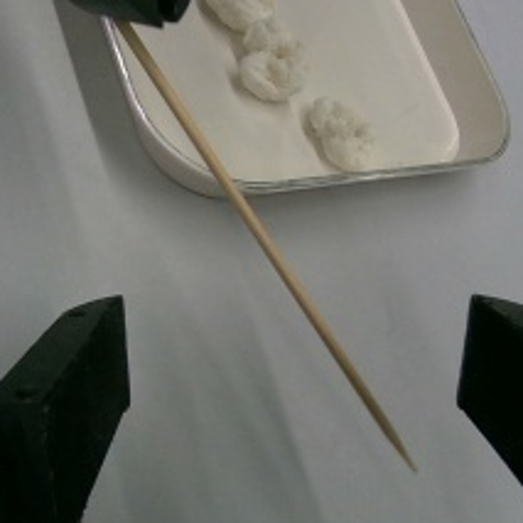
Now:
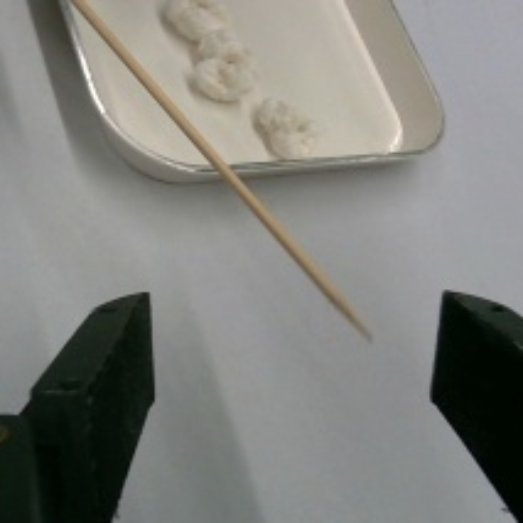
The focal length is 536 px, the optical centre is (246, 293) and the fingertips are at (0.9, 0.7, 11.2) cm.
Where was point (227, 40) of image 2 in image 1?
[277, 31]
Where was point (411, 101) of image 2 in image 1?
[470, 104]
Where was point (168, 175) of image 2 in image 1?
[207, 189]
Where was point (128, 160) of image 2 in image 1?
[165, 171]
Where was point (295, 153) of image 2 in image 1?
[352, 162]
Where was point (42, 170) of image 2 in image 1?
[69, 181]
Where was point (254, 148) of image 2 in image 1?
[304, 156]
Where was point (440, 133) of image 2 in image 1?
[506, 138]
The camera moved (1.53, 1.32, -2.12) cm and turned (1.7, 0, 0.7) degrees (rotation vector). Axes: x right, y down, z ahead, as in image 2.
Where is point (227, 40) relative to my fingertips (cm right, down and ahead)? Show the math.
Match in image 1: (277, 31)
Lens distortion: small
With the camera's turn undone = (277, 31) rotated by (-1.7, 0, -0.7) degrees = (274, 50)
Parallax in x = 274 − 227 = 47 px
Pixels from centre = 274 − 246 = 28 px
Depth = (focal length × move right − pixels from centre × move ahead) / parallax = (536 × 1.53 − 28 × (-2.12)) / 47 = (820.08 − (-59.36)) / 47 = 879.44 / 47 = 18.7 cm
Right of the camera = (x − centre x) × depth / focal length = (227 − 246) × 18.7 / 536 = -0.7 cm
Down from the camera = (y − centre y) × depth / focal length = (40 − 293) × 18.7 / 536 = -8.8 cm
From the fingertips = (right, down, depth) − fingertips = (-0.7, -8.8, 18.7) − (0.9, 0.7, 11.2) = (-1.6, -9.5, 7.5) cm
Would closing now pinch that exact spot? no
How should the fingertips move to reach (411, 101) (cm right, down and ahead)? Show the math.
Match in image 1: (470, 104)
Lens distortion: small
With the camera's turn undone = (470, 104) rotated by (-1.7, 0, -0.7) degrees = (466, 119)
Parallax in x = 466 − 411 = 55 px
Pixels from centre = 466 − 246 = 220 px
Depth = (focal length × move right − pixels from centre × move ahead) / parallax = (536 × 1.53 − 220 × (-2.12)) / 55 = (820.08 − (-466.4)) / 55 = 1286.48 / 55 = 23.4 cm
Right of the camera = (x − centre x) × depth / focal length = (411 − 246) × 23.4 / 536 = 7.2 cm
Down from the camera = (y − centre y) × depth / focal length = (101 − 293) × 23.4 / 536 = -8.4 cm
From the fingertips = (right, down, depth) − fingertips = (7.2, -8.4, 23.4) − (0.9, 0.7, 11.2) = (6.3, -9.1, 12.2) cm
Would closing now pinch that exact spot? no
